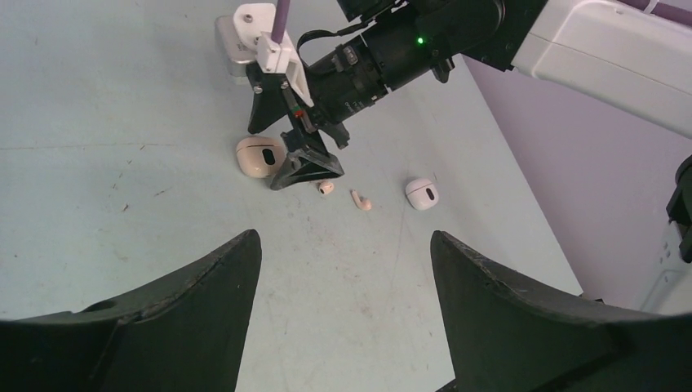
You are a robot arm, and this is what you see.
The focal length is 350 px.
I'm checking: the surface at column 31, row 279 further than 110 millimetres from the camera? Yep.
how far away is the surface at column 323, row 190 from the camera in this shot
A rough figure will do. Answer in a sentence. From where the picture was taken, the surface at column 323, row 190 is about 415 millimetres away.
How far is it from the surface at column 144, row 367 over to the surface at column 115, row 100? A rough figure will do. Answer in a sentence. The surface at column 144, row 367 and the surface at column 115, row 100 sit about 336 millimetres from each other.
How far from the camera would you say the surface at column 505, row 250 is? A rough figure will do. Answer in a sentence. The range from the camera to the surface at column 505, row 250 is 600 millimetres.
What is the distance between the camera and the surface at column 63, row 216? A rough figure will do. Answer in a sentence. The surface at column 63, row 216 lies at roughly 263 millimetres from the camera.
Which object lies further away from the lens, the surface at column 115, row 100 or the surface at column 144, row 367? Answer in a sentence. Of the surface at column 115, row 100 and the surface at column 144, row 367, the camera is farther from the surface at column 115, row 100.
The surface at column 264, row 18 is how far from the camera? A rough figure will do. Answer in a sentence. The distance from the camera to the surface at column 264, row 18 is 238 millimetres.
